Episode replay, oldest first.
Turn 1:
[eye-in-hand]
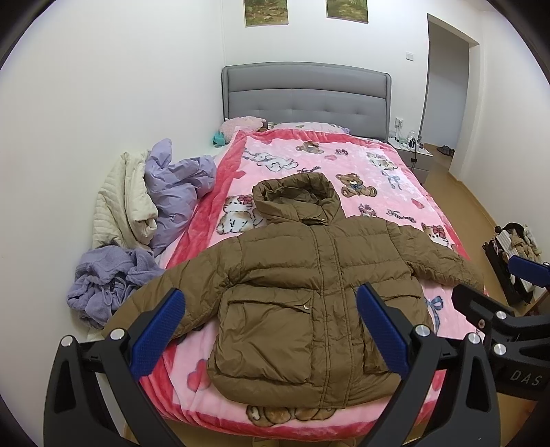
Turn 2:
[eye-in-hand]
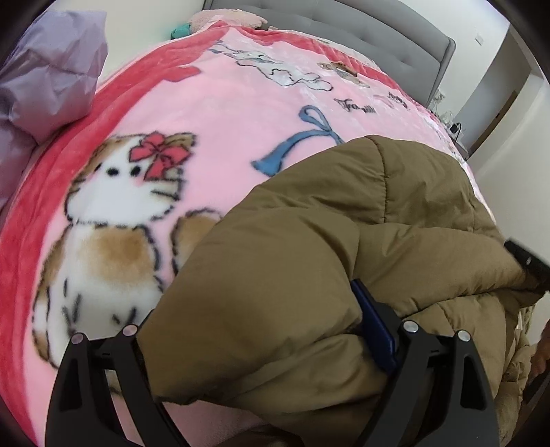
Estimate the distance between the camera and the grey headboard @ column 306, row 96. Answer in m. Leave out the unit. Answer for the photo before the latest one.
1.604
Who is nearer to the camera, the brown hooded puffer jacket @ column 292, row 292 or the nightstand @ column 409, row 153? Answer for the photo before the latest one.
brown hooded puffer jacket
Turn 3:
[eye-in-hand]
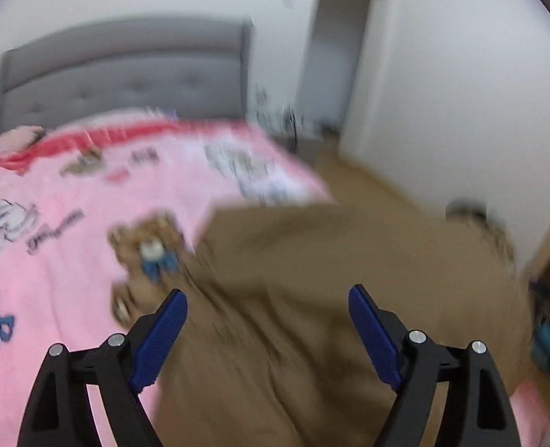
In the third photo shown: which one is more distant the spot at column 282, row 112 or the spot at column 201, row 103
spot at column 282, row 112
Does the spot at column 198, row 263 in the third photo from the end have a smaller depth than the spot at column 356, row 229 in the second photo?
Nope.
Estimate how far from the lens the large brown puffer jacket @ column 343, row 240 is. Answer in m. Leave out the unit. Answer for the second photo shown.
0.104
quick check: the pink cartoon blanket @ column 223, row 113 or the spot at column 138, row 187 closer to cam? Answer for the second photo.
spot at column 138, row 187
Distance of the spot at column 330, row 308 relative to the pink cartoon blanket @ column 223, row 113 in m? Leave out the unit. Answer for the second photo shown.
0.252
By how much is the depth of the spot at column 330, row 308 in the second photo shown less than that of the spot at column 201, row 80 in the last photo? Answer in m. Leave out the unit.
1.011
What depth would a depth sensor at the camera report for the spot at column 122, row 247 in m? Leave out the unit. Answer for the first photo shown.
0.568
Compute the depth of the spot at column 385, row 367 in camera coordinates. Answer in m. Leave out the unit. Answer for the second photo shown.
0.061
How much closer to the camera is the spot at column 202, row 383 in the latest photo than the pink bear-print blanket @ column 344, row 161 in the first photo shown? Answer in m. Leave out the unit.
0.981
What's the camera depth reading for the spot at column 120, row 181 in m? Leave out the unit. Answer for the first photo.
0.577
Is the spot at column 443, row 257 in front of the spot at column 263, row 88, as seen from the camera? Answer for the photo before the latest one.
Yep.
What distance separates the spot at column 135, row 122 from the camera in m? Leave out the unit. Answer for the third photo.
0.798
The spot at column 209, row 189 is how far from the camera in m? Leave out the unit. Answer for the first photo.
0.871
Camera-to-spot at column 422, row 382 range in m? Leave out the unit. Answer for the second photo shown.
0.040
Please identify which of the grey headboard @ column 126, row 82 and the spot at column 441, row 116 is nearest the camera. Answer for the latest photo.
grey headboard @ column 126, row 82
